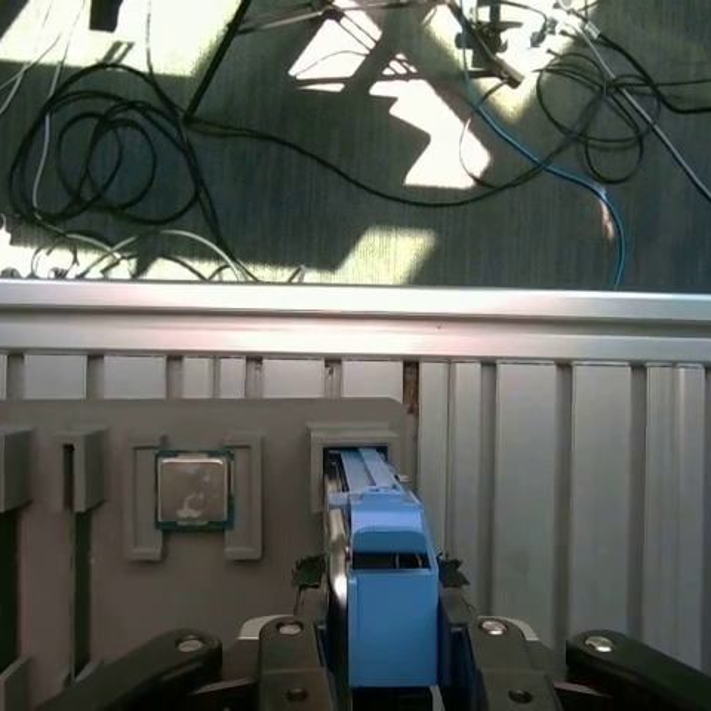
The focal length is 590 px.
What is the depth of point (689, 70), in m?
1.14
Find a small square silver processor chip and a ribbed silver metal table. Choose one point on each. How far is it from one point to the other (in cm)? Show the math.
Small square silver processor chip: at (194, 493), depth ≈ 27.2 cm
Ribbed silver metal table: at (608, 491), depth ≈ 30.0 cm
Difference across the image ≈ 20.6 cm
Depth difference = 30.0 − 27.2 = 2.8 cm
Straight-line distance = √(difference across the image² + depth difference²) = √(20.6² + 2.8²) = 20.8 cm
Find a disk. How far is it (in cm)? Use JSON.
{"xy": [388, 624], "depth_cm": 12.9}
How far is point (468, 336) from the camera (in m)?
0.30
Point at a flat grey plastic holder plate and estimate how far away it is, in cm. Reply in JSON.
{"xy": [268, 430], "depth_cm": 28.3}
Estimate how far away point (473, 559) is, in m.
0.30
